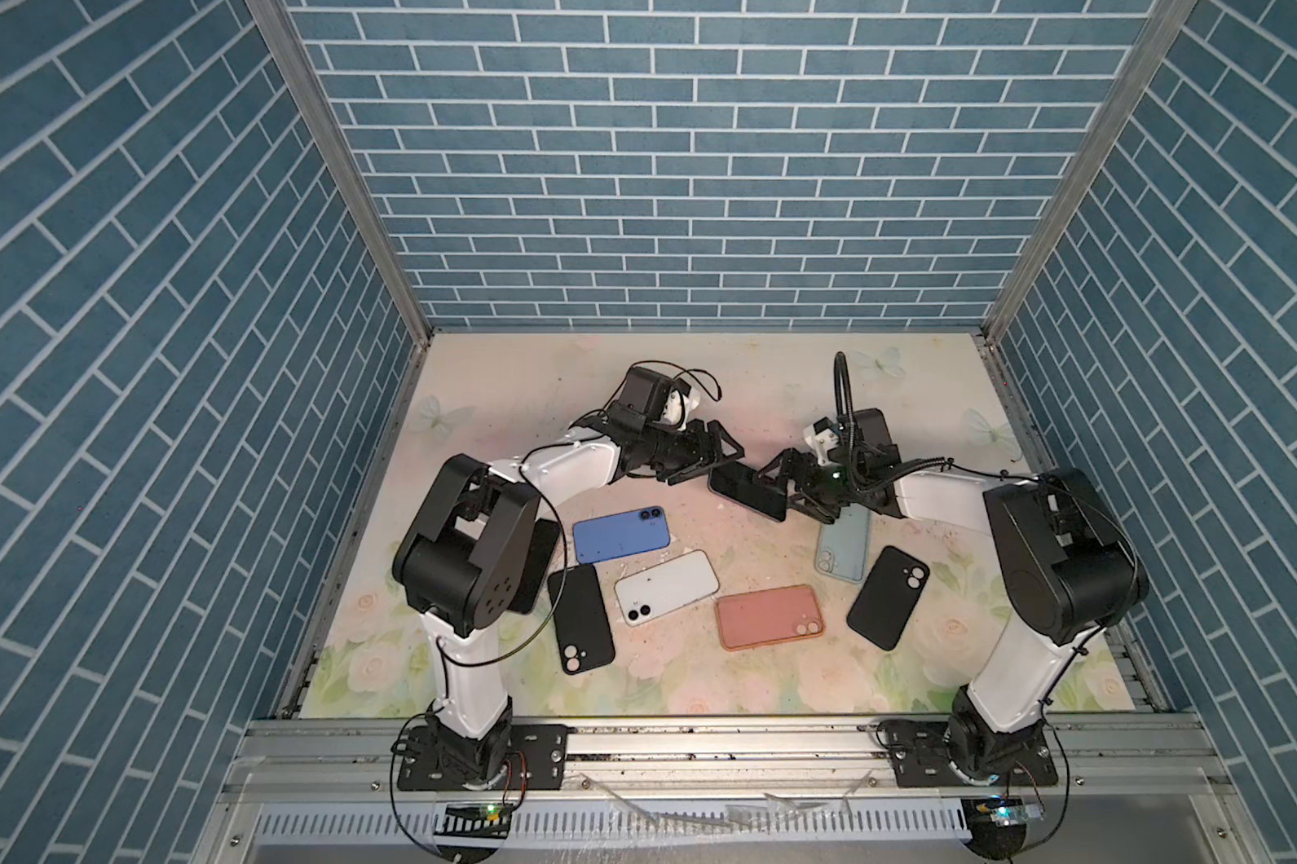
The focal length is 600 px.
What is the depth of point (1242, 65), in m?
0.722
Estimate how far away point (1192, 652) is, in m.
0.797
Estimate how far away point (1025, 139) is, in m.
0.955
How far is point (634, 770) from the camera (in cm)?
74.5
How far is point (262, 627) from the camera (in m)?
0.801
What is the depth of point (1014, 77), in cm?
88.8
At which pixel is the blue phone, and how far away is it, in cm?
(606, 537), 95.4 cm
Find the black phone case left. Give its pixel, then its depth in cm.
(582, 623), 85.9 cm
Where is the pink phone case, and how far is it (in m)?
(761, 617), 0.871 m
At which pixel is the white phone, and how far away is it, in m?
(680, 580), 0.902 m
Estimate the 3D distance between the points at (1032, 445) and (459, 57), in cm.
116.8
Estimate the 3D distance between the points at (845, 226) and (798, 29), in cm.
34.8
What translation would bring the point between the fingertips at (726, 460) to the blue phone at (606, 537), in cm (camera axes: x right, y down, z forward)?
-19.0, 12.6, 3.4
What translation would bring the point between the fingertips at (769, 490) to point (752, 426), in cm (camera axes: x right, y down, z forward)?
-1.3, -9.3, 12.7
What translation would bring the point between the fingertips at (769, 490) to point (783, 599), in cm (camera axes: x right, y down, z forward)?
0.9, 14.9, -7.3
